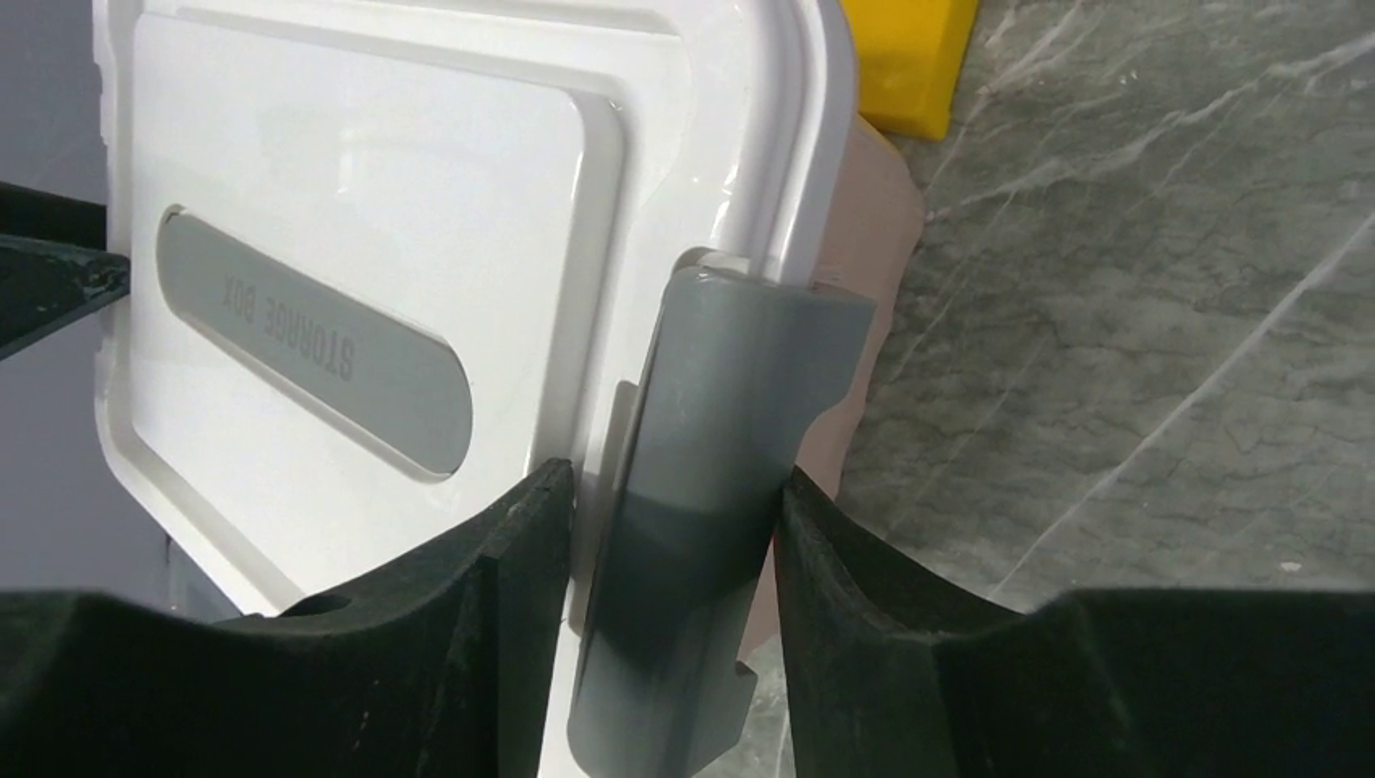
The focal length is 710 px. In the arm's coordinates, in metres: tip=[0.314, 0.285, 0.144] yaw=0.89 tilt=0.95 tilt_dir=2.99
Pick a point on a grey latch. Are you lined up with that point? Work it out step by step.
Grey latch: at (761, 341)
Spot straight below the gripper: (673, 474)
Error right in the picture ≈ 0.034 m
Error up in the picture ≈ 0.030 m
Picture right, in the arm's axes = (cos(yaw), sin(yaw)) = (cos(0.89), sin(0.89)) = (0.629, 0.777)
Picture up, in the arm's axes = (-sin(yaw), cos(yaw)) = (-0.777, 0.629)
Move = error right * picture right + error up * picture up = 0.034 * (0.629, 0.777) + 0.030 * (-0.777, 0.629) = (-0.002, 0.045) m
Target = tip + move = (0.314, 0.285) + (-0.002, 0.045) = (0.312, 0.330) m
Length of the move = sqrt((-0.002)^2 + 0.045^2) = 0.045 m
Lined up (within 0.02 m)? 0.045 >= 0.02, so no
